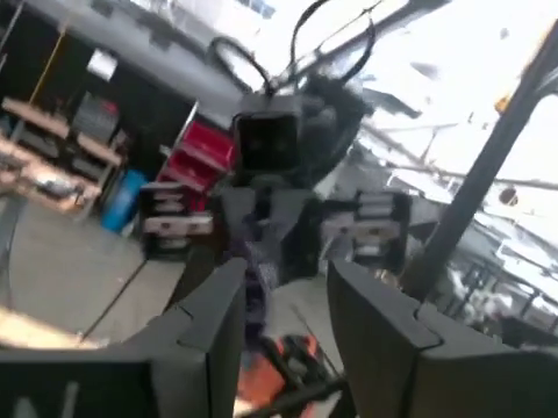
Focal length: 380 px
### How far from the camera would you say the spot at (x=313, y=376) is in feet? Round it.
Approx. 7 feet

### Work out how far the spot at (x=410, y=117) is from the camera's viewpoint. [feet] Round it.
Approx. 14 feet

### hey which is further back, the spot at (x=414, y=146) or the spot at (x=22, y=329)
The spot at (x=414, y=146)

### I'd like the distance from the camera to the spot at (x=476, y=243). [feet] Round it.
Approx. 14 feet

